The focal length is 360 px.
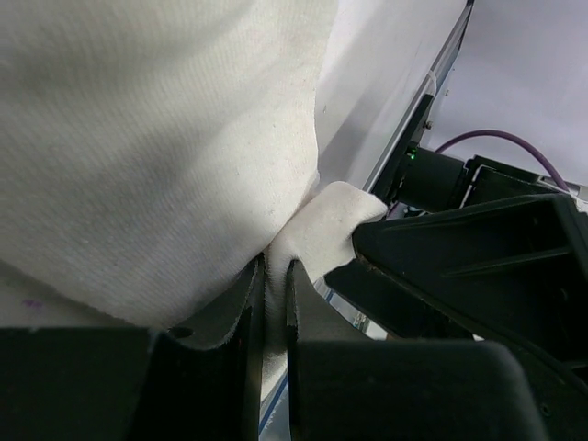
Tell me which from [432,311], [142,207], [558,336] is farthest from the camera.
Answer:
[432,311]

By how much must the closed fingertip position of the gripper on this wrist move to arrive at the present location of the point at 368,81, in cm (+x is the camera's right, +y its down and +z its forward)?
(5.0, -9.9, 5.7)

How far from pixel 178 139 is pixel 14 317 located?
48 mm

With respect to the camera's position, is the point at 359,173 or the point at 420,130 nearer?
the point at 359,173

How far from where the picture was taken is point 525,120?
1.901ft

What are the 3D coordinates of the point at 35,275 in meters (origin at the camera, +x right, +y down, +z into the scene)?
(-0.048, 0.010, 0.066)

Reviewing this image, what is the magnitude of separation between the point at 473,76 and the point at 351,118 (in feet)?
1.57

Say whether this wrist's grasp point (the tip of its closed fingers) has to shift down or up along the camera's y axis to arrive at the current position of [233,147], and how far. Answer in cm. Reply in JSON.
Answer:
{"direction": "up", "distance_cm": 4.0}

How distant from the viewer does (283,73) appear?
0.372ft

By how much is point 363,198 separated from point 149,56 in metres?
0.11

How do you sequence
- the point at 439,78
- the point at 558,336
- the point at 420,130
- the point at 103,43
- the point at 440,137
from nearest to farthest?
the point at 103,43, the point at 558,336, the point at 420,130, the point at 439,78, the point at 440,137

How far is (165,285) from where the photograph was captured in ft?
0.33

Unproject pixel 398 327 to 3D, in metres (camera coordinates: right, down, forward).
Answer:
(0.054, 0.053, 0.183)

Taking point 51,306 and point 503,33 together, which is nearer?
point 51,306

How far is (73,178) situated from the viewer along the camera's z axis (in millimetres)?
66

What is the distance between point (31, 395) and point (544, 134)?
71.7 cm

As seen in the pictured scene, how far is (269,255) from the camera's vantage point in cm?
14.5

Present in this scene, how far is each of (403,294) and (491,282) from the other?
0.06 metres

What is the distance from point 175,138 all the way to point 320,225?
8.1cm

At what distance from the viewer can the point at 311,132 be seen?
14.3 cm

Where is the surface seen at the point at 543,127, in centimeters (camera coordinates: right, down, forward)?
(40.4, -15.4, 57.2)

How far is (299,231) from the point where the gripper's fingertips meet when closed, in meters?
0.02

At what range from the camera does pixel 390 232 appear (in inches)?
5.71

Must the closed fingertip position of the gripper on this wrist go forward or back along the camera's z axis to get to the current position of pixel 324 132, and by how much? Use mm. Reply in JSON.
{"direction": "forward", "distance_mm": 26}

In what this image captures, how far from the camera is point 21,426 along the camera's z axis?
0.095 feet

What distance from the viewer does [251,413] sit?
87 millimetres

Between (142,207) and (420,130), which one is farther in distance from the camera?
(420,130)
